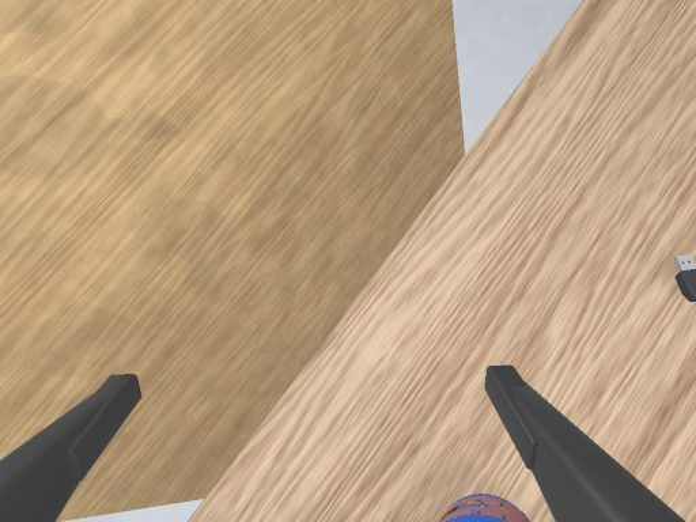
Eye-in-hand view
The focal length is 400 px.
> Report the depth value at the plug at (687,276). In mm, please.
273
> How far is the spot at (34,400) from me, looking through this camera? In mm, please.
537
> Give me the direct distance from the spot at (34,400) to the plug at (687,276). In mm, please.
721
